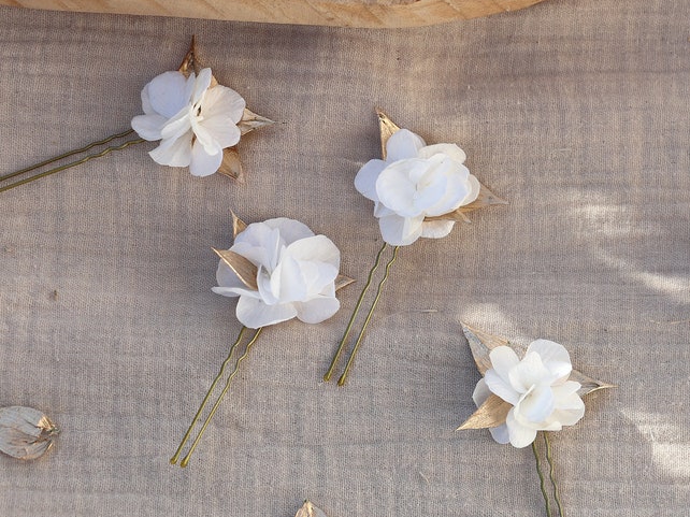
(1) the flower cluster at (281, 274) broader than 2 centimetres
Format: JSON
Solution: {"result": true}
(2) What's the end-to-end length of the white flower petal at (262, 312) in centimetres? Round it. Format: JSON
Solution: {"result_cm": 2}
